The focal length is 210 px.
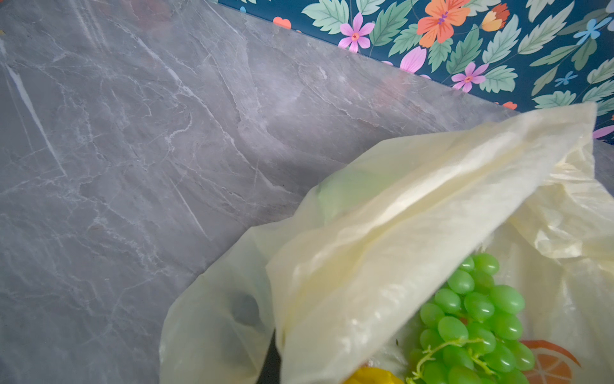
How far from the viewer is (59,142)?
0.189 metres

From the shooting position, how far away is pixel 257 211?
207mm

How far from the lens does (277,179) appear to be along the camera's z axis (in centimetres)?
22.8

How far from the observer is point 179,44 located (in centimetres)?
27.6

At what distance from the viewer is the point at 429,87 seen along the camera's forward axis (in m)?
0.385

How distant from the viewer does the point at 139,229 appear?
0.578 feet

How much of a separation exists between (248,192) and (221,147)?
5.7cm

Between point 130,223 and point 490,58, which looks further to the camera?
point 490,58

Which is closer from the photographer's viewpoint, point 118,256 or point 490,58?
point 118,256

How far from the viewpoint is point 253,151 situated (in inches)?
9.26

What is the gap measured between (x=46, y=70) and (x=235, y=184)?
0.220 meters

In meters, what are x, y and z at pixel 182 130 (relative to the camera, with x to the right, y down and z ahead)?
(-0.117, -0.063, 0.224)

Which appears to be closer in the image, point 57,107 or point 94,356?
point 94,356

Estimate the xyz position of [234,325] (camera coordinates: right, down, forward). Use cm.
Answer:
(-4.5, 9.2, 16.1)

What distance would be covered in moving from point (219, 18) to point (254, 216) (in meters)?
0.298

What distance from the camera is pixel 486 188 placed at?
69mm

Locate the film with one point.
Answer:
(365, 265)

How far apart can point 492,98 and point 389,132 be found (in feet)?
1.111
